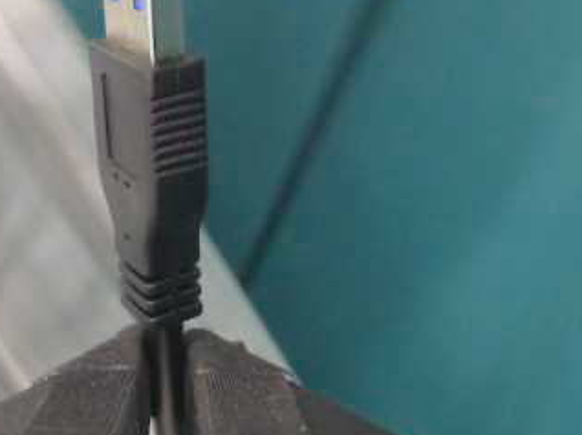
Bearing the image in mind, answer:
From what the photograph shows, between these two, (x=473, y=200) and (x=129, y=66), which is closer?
(x=129, y=66)

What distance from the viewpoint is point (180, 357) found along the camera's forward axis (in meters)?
0.14

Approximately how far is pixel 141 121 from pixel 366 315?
0.13 metres

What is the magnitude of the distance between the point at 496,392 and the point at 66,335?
0.10m

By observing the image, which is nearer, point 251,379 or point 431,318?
point 251,379

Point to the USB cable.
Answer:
[145,174]

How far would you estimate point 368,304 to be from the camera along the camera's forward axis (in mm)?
252

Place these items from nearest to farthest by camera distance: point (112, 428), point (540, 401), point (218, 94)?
point (112, 428)
point (218, 94)
point (540, 401)

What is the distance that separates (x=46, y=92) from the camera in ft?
0.65

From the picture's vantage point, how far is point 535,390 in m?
0.27

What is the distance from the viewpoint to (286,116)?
9.39 inches

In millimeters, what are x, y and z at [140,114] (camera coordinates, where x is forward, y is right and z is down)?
(127, -16, -11)

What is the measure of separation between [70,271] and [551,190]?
0.365 ft

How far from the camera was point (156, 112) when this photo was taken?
0.410 feet

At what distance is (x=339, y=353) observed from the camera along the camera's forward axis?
0.823 feet

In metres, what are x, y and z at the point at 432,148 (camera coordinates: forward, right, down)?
(0.251, 0.029, -0.014)

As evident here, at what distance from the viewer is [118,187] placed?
0.14 metres
